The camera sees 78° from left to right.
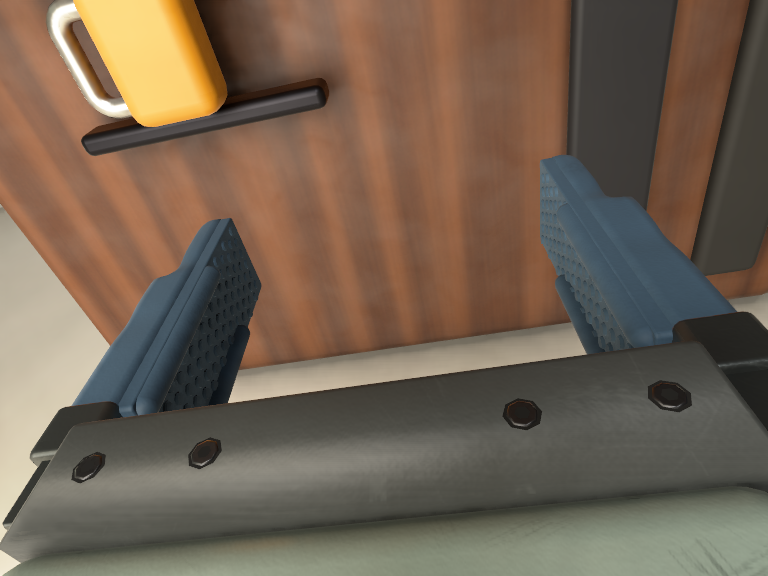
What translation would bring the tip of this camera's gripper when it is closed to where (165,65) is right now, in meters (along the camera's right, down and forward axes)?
(-0.114, -0.095, 0.092)

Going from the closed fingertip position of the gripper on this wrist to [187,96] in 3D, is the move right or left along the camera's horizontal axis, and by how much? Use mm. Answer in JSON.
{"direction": "left", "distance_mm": 107}

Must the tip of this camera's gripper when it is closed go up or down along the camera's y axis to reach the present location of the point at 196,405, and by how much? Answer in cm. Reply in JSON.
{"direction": "down", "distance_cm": 4.7}

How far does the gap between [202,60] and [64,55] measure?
0.08 m

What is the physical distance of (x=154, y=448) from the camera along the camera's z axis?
0.223 feet

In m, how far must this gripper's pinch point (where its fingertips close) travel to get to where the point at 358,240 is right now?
0.23

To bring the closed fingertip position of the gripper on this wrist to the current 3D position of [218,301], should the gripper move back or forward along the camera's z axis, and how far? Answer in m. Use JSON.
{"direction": "back", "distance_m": 0.021}

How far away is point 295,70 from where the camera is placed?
11.96 inches

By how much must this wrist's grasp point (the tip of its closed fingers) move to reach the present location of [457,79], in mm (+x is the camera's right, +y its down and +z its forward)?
(46, -116, 155)

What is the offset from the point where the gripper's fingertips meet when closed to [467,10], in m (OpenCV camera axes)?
(0.049, -0.147, 0.131)

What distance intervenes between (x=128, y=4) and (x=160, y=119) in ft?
0.18

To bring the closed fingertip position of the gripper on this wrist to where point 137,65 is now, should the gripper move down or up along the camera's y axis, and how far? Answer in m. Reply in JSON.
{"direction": "up", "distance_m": 0.096}

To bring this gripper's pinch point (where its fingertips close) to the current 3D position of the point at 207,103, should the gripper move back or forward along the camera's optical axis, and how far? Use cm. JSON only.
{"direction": "forward", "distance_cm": 10.6}

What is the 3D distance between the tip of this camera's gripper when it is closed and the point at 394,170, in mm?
204

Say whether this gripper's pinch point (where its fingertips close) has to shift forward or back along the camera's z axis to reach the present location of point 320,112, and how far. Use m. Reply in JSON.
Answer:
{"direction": "forward", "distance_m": 0.168}

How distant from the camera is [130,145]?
0.30 metres

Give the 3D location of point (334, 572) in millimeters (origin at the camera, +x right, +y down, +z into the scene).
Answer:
(-5, 29, 49)

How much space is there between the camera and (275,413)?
0.07 meters

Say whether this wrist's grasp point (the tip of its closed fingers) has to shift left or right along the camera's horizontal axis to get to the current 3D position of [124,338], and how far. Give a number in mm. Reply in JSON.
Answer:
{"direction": "left", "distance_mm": 60}

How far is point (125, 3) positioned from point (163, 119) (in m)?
0.06
